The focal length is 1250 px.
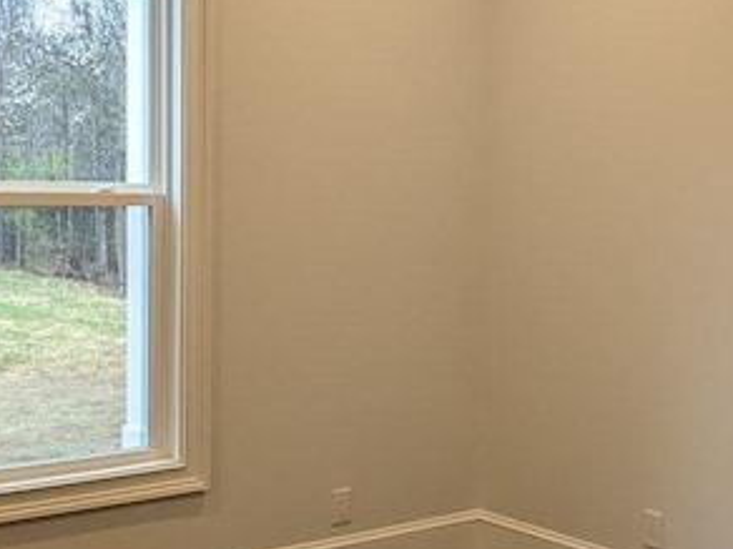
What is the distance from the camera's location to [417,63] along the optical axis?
161 inches

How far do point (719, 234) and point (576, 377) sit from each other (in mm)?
726

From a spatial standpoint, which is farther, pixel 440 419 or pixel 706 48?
pixel 440 419

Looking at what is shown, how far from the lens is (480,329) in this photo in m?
4.32

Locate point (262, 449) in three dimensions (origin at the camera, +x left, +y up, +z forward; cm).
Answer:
(32, -53, 383)

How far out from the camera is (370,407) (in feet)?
13.3

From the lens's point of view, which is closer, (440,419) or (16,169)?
(16,169)

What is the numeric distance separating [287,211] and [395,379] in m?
0.70

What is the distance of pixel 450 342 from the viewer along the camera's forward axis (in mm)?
4248

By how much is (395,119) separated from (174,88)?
0.78m

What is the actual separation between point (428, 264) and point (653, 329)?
0.81 metres

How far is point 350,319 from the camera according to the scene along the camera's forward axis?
13.1ft

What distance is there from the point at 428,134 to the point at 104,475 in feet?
4.97

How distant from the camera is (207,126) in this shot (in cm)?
363

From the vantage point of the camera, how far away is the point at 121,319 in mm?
3660

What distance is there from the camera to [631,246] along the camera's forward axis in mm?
3793

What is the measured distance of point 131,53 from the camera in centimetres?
363

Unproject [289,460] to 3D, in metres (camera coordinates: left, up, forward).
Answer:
(0.24, -0.57, 3.89)

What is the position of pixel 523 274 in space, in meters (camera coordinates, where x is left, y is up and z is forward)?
(-0.53, 0.00, 4.18)

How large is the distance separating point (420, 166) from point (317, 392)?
820mm

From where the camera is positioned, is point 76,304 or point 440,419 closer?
point 76,304
